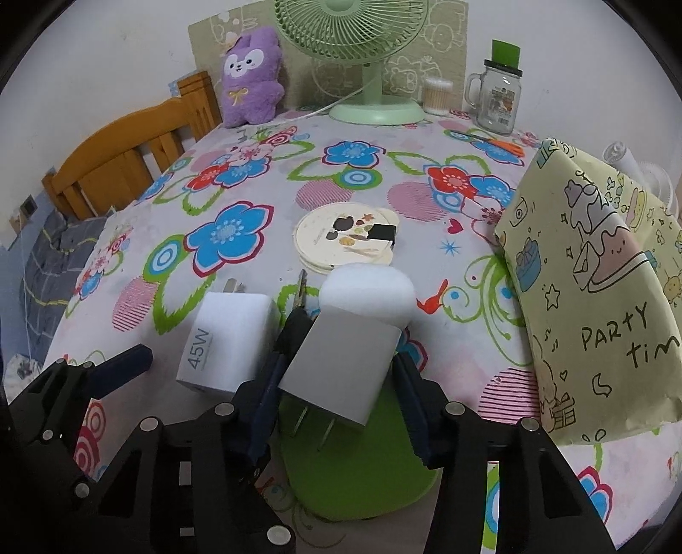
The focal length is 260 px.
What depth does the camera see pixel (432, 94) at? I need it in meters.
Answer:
The camera is 0.368 m from pixel (432, 94).
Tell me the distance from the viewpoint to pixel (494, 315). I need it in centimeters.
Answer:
Estimated at 14.7 cm.
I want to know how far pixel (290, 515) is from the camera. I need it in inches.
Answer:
Close to 3.6 in.
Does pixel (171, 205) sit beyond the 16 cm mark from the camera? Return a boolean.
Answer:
true
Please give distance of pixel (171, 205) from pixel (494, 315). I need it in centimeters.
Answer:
About 34.8 cm.
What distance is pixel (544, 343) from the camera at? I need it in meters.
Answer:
It's about 0.109 m away.
